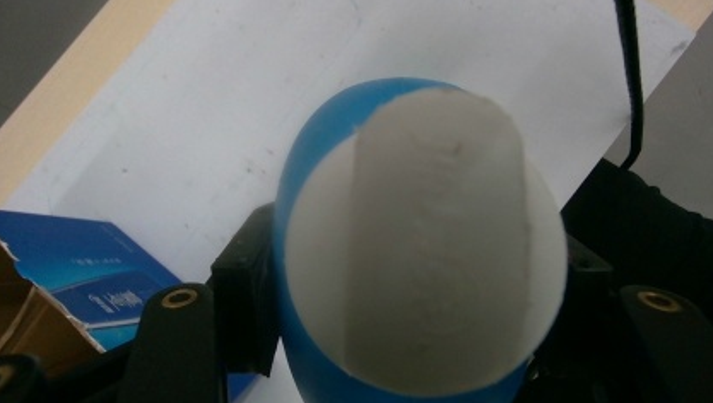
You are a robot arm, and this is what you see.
closer: the spot at pixel column 60, row 116 or the box at column 86, row 270: box at column 86, row 270
which farther the spot at pixel column 106, row 57 vs the spot at pixel column 672, row 139: spot at pixel column 672, row 139
distance camera to the spot at pixel column 387, row 62 (cm): 42.1
the spot at pixel column 100, row 277 distance from viewpoint (cm): 31.1
